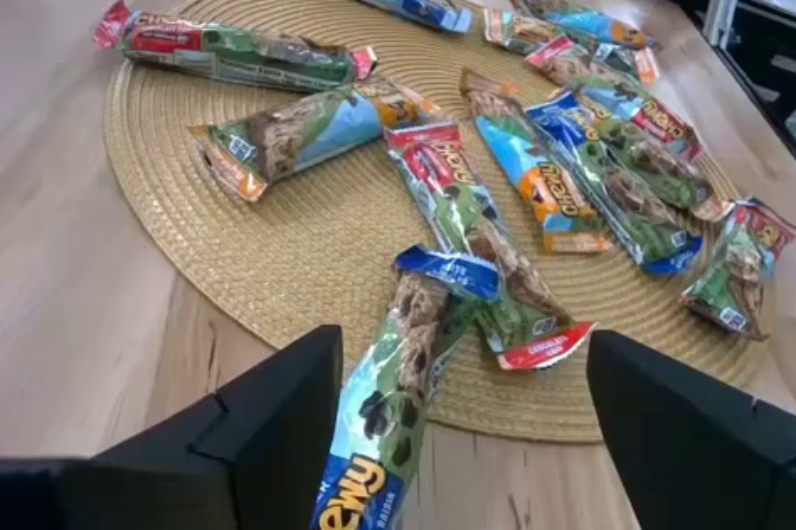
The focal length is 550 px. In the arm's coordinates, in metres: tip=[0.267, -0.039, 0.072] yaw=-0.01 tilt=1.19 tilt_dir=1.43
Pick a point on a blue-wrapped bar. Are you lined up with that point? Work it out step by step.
Blue-wrapped bar: pixel (401, 384)
Spot straight below the gripper: (403, 482)
Gap right in the picture ≈ -0.002 m
Gap up in the picture ≈ 0.028 m
Picture right, in the arm's axes = (cos(yaw), sin(yaw)) = (cos(-0.01), sin(-0.01)) = (1.000, -0.010)
Picture up, in the arm's axes = (-sin(yaw), cos(yaw)) = (0.010, 1.000)
Move = gap right × picture right + gap up × picture up = -0.002 × (1.000, -0.010) + 0.028 × (0.010, 1.000) = (-0.002, 0.028) m
Target = tip + move = (0.267, -0.039) + (-0.002, 0.028) = (0.265, -0.011) m
Distance to move = √((-0.002)² + 0.028²) = 0.028 m
Lined up (within 0.02 m)? 0.028 ≥ 0.02, so no
